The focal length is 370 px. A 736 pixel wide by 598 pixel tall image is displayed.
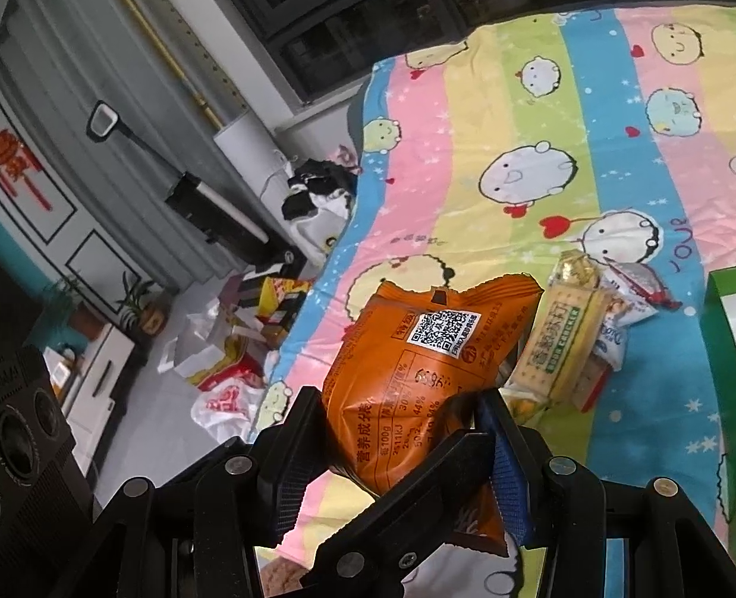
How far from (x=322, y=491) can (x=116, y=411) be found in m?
1.921

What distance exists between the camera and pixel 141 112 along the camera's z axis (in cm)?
121.7

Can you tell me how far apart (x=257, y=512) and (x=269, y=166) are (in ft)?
3.968

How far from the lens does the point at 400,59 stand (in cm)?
65.9

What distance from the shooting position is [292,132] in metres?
1.318

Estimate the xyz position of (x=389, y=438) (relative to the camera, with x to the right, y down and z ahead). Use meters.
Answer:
(0.005, 0.038, 0.093)

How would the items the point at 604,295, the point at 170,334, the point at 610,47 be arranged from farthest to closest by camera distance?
the point at 170,334 > the point at 610,47 > the point at 604,295

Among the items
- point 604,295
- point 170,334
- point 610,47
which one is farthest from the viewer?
point 170,334

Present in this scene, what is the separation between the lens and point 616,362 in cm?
25.7

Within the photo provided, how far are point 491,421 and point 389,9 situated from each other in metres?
1.341

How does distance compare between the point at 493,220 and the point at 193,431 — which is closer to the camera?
the point at 493,220

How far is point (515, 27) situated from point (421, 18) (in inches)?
25.70

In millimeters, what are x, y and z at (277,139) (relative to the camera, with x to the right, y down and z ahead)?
(-372, -636, 1350)

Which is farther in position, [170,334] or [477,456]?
[170,334]

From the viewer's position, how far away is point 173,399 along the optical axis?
149.0cm

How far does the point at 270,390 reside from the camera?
468 millimetres

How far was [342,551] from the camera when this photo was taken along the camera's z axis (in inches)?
2.60

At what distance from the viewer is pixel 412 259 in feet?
1.680

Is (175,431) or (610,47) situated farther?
(175,431)

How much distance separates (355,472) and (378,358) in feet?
0.114

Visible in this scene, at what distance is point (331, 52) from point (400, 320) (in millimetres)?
1408

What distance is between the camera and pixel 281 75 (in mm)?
1211

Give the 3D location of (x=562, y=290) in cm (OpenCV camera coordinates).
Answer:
(17.4, -0.7, 29.5)
